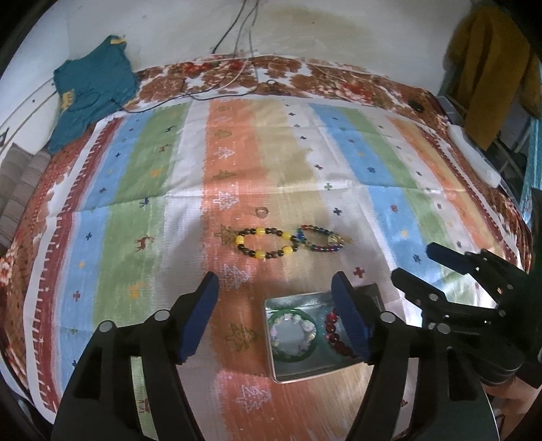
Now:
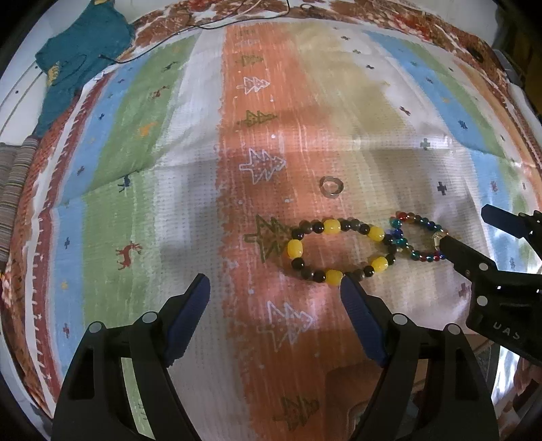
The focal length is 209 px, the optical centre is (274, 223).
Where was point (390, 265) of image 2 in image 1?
[294, 251]
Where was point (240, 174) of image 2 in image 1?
[213, 204]
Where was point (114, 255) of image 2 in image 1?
[132, 242]
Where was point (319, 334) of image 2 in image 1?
[252, 285]
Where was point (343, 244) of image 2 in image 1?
[267, 240]
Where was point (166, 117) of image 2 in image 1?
[169, 167]
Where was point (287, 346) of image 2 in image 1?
[234, 289]
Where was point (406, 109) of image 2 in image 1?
[320, 166]
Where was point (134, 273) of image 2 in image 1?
[147, 252]
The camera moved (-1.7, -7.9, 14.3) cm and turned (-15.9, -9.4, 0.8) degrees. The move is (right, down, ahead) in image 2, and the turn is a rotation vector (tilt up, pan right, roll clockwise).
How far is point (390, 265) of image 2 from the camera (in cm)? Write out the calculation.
Match in image 1: (294, 251)
Lens distortion: too large to triangulate
Estimated depth ≈ 15.5 cm
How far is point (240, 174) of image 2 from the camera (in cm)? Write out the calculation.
Match in image 1: (213, 204)
Lens distortion: small
With the camera's turn undone = (213, 204) rotated by (15.9, 9.4, -0.8) degrees = (246, 145)
Parallax in y = 145 − 174 = -29 px
Pixels from centre = 145 − 223 = -78 px
Depth = (focal length × move down − pixels from centre × move ahead) / parallax = (209 × (-7.9) − (-78) × 14.3) / (-29) = (-1651.1 − (-1115.4)) / (-29) = -535.7 / (-29) = 18.5 cm
